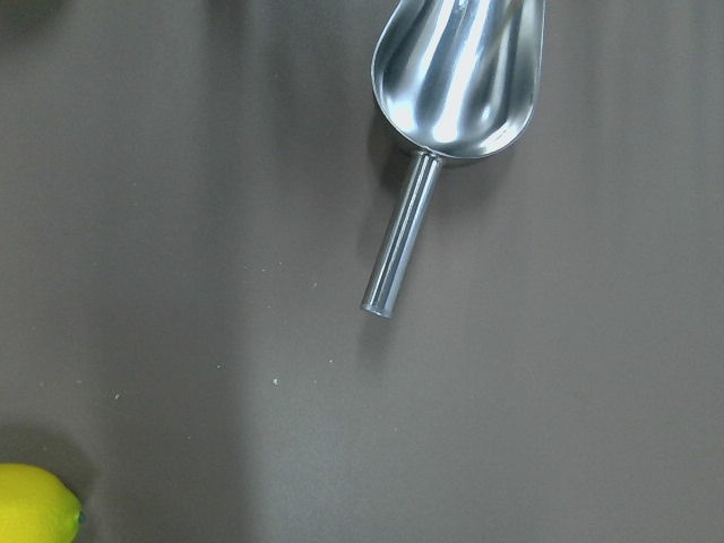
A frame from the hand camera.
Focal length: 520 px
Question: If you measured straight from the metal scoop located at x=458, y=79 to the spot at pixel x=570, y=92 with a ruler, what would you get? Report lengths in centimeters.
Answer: About 8 cm

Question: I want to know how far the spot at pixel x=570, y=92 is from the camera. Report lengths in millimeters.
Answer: About 343 mm

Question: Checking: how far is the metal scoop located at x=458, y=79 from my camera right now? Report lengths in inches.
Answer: About 12 in

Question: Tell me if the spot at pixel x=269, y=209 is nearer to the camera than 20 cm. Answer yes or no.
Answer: No

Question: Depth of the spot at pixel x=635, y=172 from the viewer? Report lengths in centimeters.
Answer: About 35 cm

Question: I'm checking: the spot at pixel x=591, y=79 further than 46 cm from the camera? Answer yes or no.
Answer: No

